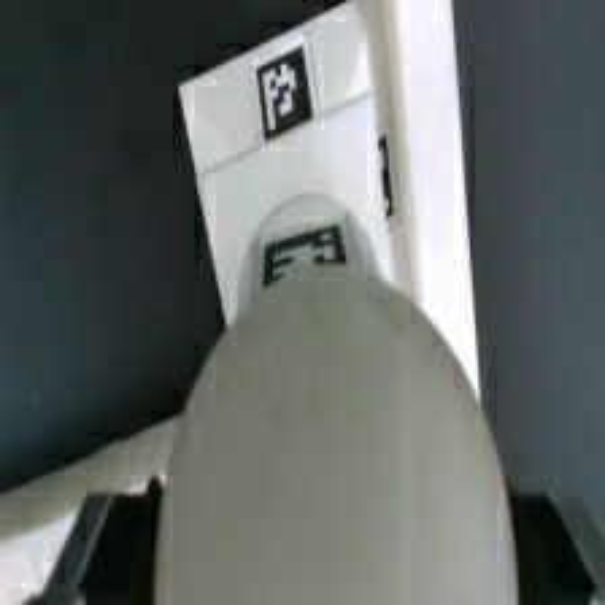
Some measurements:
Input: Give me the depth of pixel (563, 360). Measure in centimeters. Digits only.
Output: 21.7
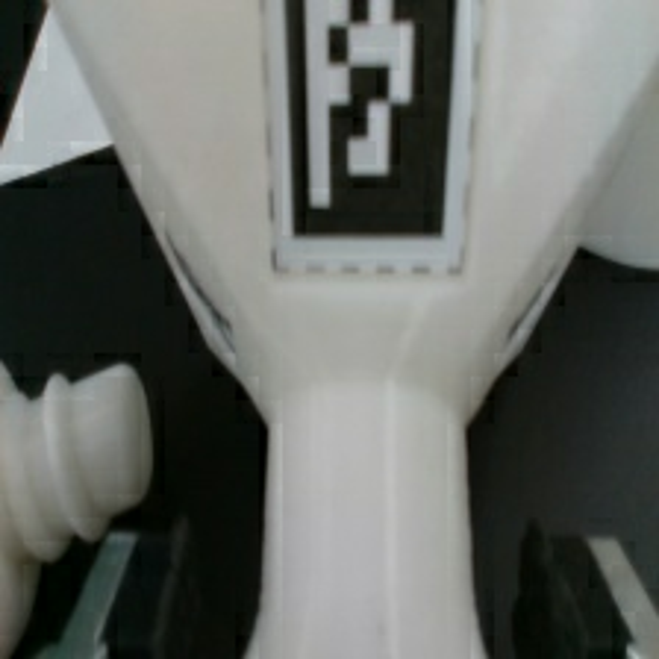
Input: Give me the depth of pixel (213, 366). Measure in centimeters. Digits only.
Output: 14.1
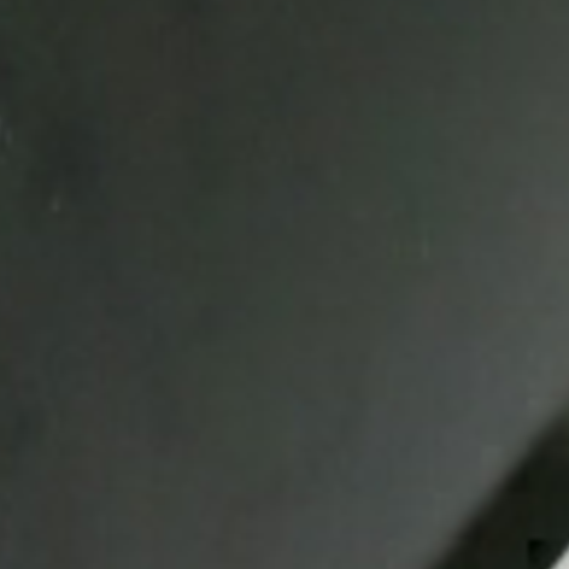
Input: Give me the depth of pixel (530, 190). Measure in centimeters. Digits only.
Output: 21.3
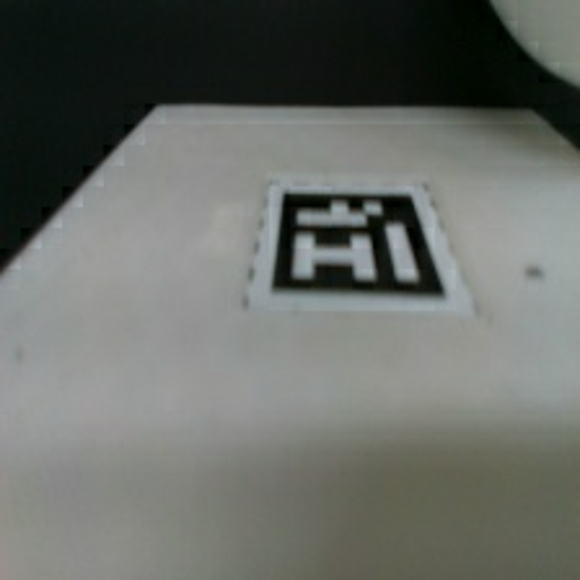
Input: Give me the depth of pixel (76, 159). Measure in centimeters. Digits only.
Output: 10.3
